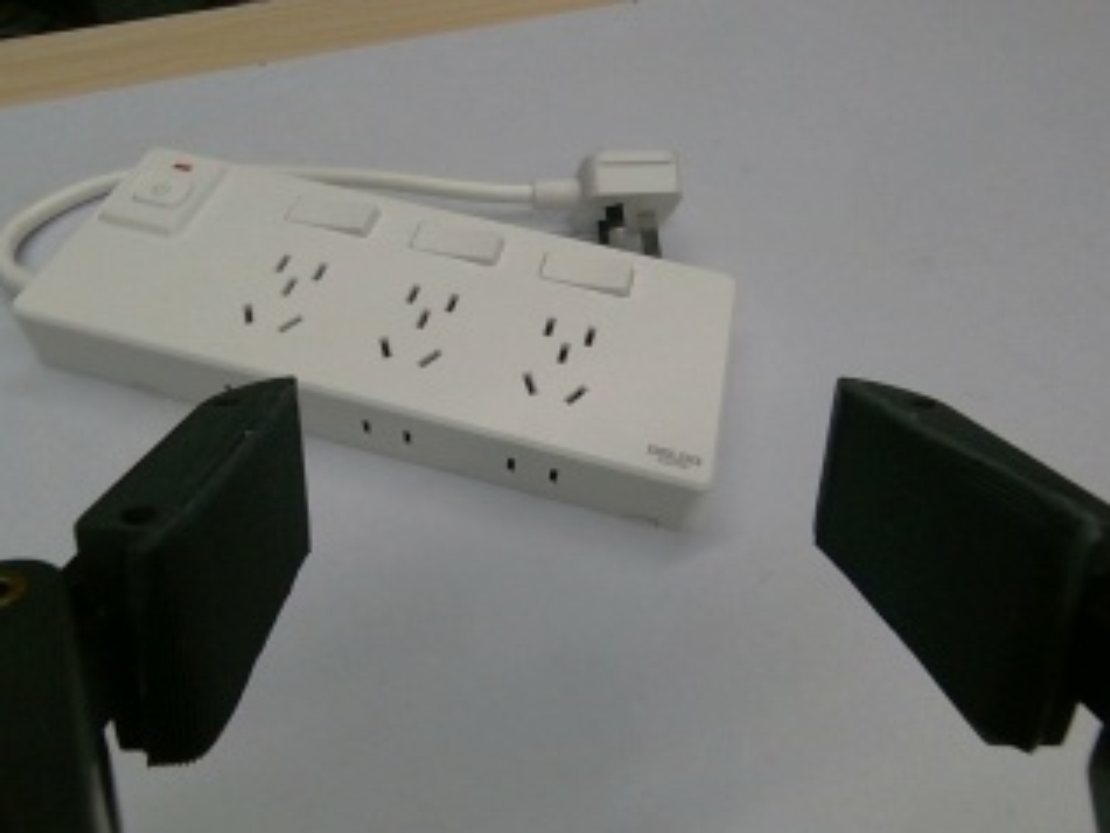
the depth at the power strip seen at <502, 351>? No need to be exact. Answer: 0.23 meters
